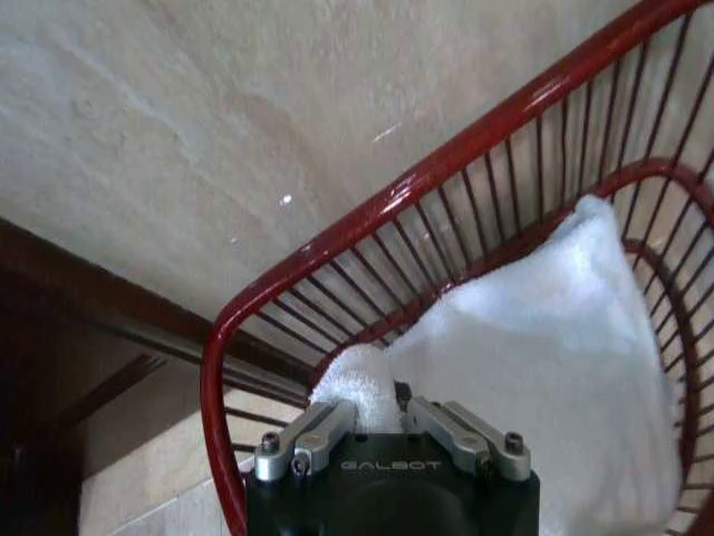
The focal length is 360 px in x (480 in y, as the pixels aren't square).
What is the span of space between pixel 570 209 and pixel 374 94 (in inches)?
8.15

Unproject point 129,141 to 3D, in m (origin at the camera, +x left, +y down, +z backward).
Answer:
(0.131, -0.057, -0.206)

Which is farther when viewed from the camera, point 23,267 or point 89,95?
point 23,267

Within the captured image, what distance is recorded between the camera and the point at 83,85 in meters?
0.180

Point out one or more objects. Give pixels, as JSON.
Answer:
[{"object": "towel", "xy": [536, 359]}]

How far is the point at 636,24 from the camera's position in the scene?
8.24 inches

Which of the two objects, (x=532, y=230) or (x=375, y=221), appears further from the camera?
(x=532, y=230)

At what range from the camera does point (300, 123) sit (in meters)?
0.226

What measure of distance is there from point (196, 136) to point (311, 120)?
0.225 feet

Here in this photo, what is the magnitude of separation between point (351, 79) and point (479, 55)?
0.080m

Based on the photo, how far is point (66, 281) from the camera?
0.242m

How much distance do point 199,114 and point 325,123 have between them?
0.074m

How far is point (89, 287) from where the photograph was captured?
255mm

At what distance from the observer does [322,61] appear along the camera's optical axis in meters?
0.205

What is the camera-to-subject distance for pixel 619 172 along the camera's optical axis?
0.298 metres

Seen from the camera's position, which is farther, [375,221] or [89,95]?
[375,221]

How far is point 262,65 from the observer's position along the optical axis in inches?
7.78

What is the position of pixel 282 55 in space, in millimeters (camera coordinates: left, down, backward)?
(42, -89, -197)
